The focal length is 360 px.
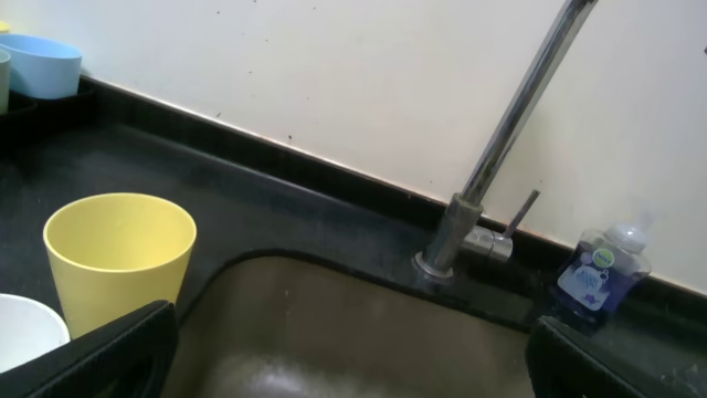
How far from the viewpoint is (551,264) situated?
0.52 m

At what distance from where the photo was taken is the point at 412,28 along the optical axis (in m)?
0.43

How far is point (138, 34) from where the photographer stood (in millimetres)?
460

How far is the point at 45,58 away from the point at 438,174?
0.49 m

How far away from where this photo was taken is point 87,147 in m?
0.44

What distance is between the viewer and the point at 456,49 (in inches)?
17.13

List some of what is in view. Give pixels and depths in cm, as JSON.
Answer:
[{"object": "small blue soap bottle", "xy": [602, 275], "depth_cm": 44.2}, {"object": "slim chrome tap", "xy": [497, 155], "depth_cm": 37.0}]

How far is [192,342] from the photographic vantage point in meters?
0.28

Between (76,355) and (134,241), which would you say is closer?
(76,355)

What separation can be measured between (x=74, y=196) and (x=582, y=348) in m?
0.43

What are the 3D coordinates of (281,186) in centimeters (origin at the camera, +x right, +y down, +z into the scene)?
(-9.8, -2.3, 50.3)

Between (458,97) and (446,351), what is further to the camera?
(458,97)

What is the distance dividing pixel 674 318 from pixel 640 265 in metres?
0.18

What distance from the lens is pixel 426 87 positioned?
0.46 metres

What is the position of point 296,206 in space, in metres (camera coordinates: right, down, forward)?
(-0.072, 0.005, 0.472)

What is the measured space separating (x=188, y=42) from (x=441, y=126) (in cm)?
34.3

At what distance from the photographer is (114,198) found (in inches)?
9.30

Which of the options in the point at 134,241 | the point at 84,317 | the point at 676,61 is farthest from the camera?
the point at 676,61
